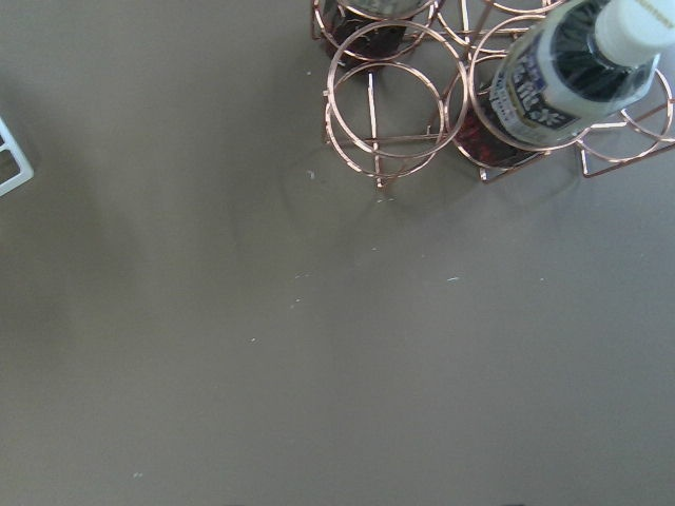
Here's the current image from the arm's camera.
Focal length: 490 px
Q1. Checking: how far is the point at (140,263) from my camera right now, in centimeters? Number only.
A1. 40.9

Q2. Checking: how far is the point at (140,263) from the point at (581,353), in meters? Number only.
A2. 0.384

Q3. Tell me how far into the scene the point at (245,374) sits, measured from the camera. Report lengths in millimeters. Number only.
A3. 413

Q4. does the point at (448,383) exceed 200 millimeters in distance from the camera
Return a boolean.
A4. true

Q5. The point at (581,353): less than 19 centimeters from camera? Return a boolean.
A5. false

